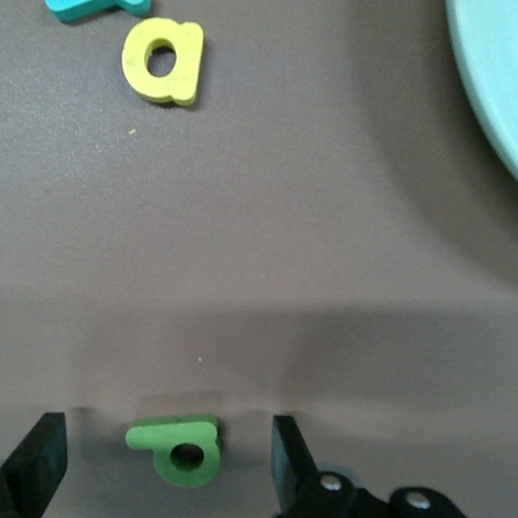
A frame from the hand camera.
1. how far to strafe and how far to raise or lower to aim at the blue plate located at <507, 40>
Right 0.099 m and up 0.131 m.
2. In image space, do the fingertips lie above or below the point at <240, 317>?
Below.
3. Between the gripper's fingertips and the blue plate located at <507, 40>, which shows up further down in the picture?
The gripper's fingertips.
